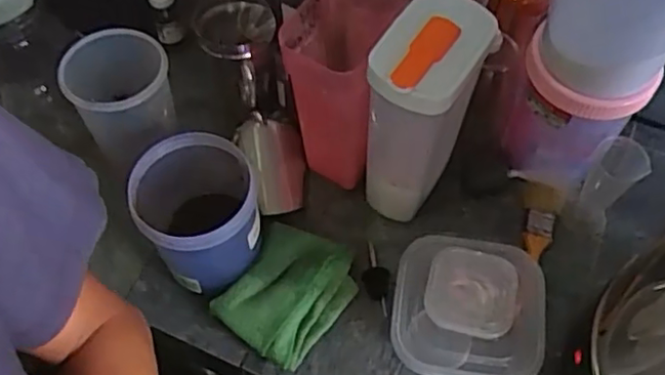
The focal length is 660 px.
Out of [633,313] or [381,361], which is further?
[381,361]

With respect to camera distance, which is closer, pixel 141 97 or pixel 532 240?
pixel 141 97

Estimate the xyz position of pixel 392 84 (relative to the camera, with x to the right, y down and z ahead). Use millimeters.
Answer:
(50, -84, 542)

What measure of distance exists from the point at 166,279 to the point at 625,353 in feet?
1.491

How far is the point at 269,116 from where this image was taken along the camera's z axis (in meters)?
0.793

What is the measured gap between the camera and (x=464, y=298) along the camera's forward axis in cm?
60.3

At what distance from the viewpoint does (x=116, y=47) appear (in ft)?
2.134

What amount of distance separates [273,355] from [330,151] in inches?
8.75

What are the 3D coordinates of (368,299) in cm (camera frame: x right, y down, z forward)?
(3.9, 12.1, 70.6)

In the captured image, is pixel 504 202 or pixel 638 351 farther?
pixel 504 202

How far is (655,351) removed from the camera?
525 mm

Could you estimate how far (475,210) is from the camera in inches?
30.33

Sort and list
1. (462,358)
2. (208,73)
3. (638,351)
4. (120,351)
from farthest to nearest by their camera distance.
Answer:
(208,73) → (462,358) → (638,351) → (120,351)

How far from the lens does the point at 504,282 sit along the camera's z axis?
60.7cm

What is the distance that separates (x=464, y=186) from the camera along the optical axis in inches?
31.23

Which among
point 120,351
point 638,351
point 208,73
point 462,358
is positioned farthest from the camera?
point 208,73

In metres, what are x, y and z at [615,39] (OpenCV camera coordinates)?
(0.245, -0.128, 0.572)

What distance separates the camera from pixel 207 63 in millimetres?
810

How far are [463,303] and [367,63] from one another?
23.4 centimetres

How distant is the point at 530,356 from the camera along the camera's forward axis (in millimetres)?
606

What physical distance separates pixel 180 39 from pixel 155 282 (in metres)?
0.319

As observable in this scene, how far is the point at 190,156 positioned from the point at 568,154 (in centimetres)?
43.8

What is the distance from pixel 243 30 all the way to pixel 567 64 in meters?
0.327
